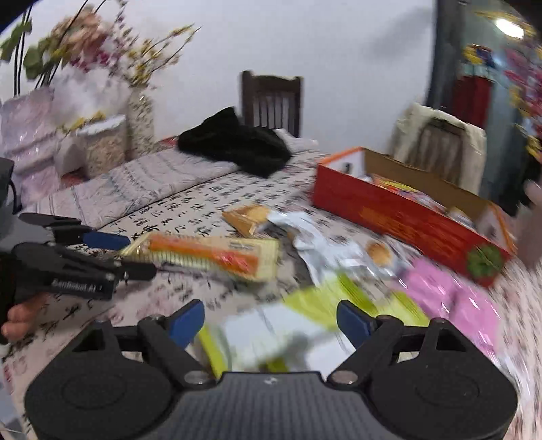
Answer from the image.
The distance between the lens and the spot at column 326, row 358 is 6.6 inches.
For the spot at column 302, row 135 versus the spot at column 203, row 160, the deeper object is the spot at column 302, row 135.
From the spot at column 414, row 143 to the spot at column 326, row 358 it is 51.1 inches.
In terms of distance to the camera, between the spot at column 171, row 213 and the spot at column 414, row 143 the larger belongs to the spot at column 414, row 143.
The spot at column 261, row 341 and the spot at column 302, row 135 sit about 54.2 inches from each other.
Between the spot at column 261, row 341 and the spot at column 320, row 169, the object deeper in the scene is the spot at column 320, row 169.
